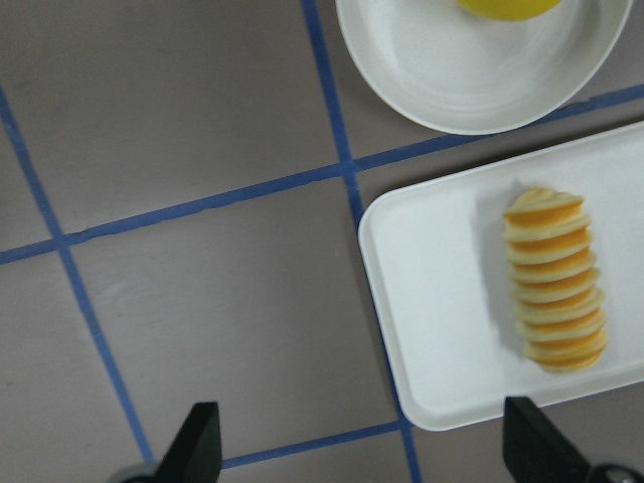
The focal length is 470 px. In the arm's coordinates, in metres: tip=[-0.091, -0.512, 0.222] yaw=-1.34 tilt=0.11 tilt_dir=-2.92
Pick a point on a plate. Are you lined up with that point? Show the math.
Plate: at (461, 72)
Going straight down, the gripper lands at: (339, 252)
Offset right in the image: about 0.091 m
Offset up in the image: about 0.136 m
Image right, in the arm's axes = (cos(yaw), sin(yaw)) = (cos(-1.34), sin(-1.34)) = (0.229, -0.973)
Image up, in the arm's axes = (-sin(yaw), cos(yaw)) = (0.973, 0.229)
Move = offset right * image right + offset up * image up = 0.091 * (0.229, -0.973) + 0.136 * (0.973, 0.229) = (0.153, -0.057) m
New position = tip + move = (-0.091, -0.512) + (0.153, -0.057) = (0.062, -0.569) m
Distance to move = sqrt(0.153^2 + (-0.057)^2) = 0.163 m
Lined up (within 0.02 m)? 0.163 >= 0.02, so no
